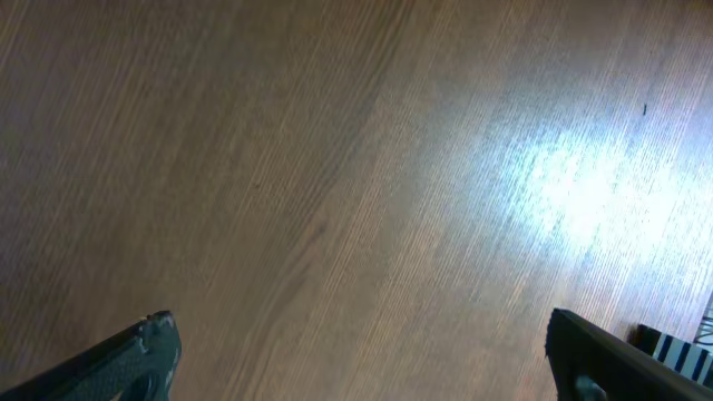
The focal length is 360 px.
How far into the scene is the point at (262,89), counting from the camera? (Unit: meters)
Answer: Looks like 0.299 m.
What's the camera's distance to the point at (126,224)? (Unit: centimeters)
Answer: Roughly 28.8 cm from the viewpoint.
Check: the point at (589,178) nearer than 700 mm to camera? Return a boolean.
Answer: true
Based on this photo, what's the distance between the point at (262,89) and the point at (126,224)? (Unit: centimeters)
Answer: About 15.5 cm apart.
